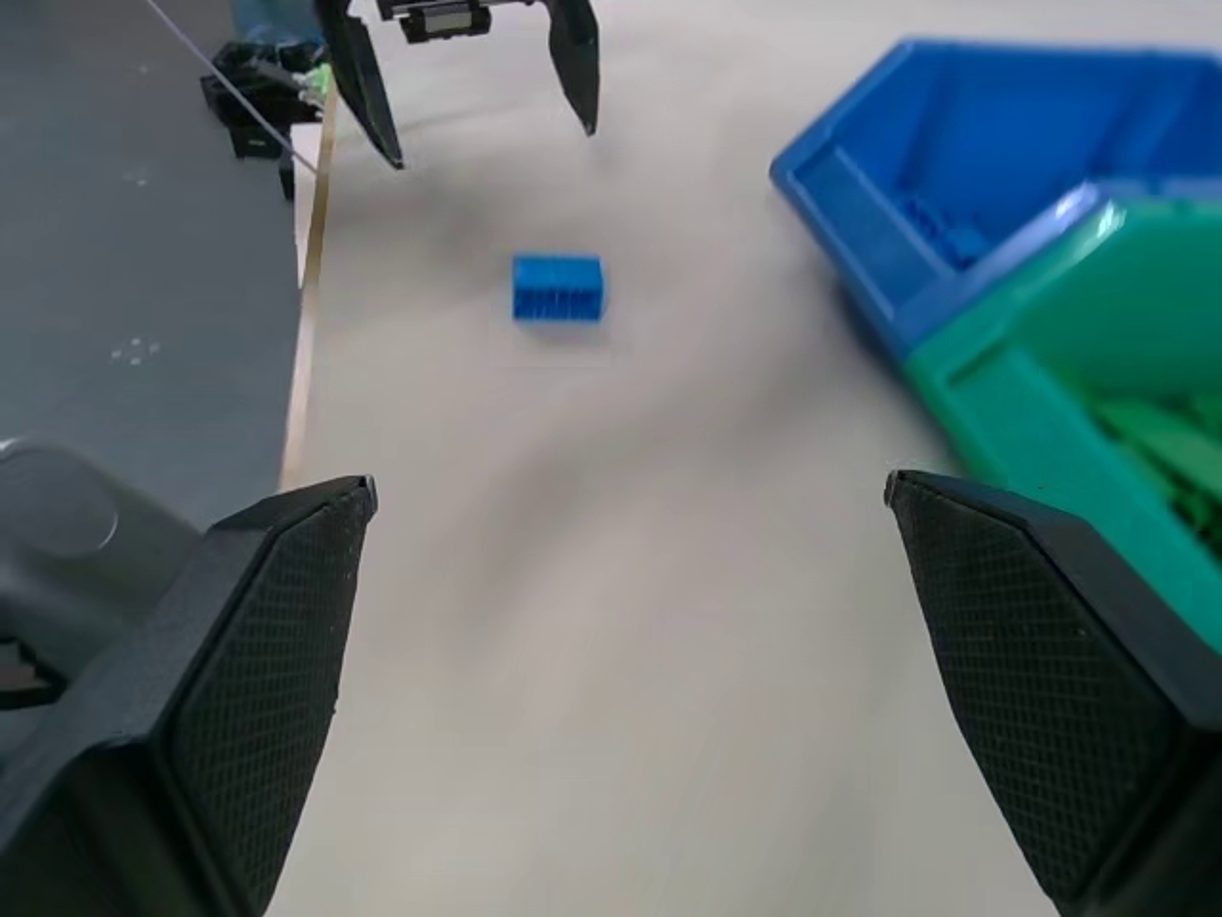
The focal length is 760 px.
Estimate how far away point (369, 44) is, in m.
0.286
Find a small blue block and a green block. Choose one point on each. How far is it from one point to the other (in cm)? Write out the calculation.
Small blue block: pixel (558, 287), depth ≈ 26.2 cm
Green block: pixel (1083, 306), depth ≈ 20.8 cm
Offset in the image plane ≈ 15.0 cm
Depth offset = 26.2 - 20.8 = 5.4 cm
Straight-line distance = √(offset in the image plane² + depth offset²) = √(15.0² + 5.4²) = 15.9 cm
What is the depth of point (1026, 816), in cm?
7.2
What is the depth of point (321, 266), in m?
0.287
